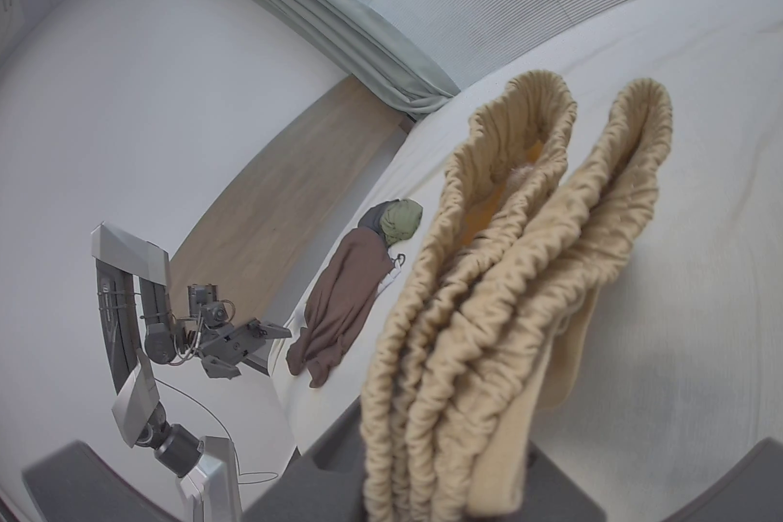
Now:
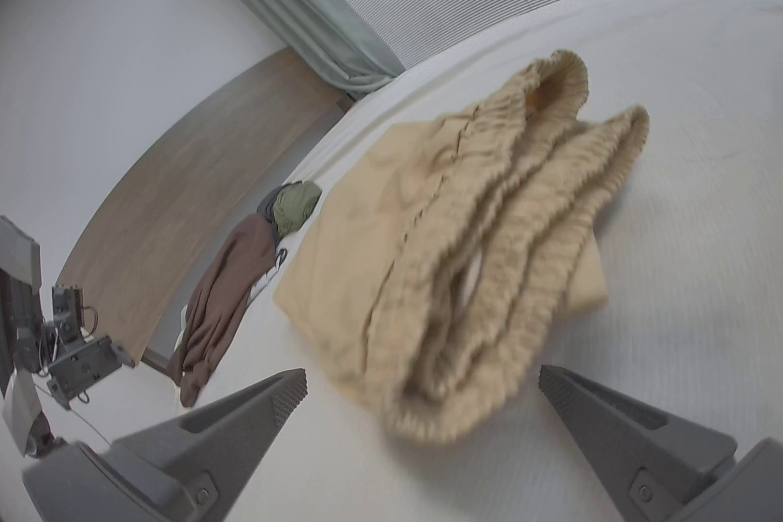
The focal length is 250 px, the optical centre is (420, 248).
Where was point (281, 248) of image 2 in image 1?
[397, 253]
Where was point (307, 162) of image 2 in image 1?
[386, 180]
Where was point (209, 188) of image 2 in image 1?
[298, 206]
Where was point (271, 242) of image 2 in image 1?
[384, 249]
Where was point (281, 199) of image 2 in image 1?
[389, 214]
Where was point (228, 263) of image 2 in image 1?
[347, 267]
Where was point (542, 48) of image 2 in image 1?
[593, 88]
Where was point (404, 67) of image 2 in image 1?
[458, 88]
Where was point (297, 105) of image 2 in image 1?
[366, 129]
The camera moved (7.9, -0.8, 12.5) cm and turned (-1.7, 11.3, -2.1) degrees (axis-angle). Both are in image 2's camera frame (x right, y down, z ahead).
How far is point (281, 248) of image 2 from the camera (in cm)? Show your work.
Same point in image 1: (397, 253)
Lens distortion: too large to triangulate
Estimated depth ≈ 38.6 cm
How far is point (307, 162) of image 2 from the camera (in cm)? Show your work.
Same point in image 1: (386, 180)
Lens distortion: too large to triangulate
Estimated depth ≈ 80.2 cm
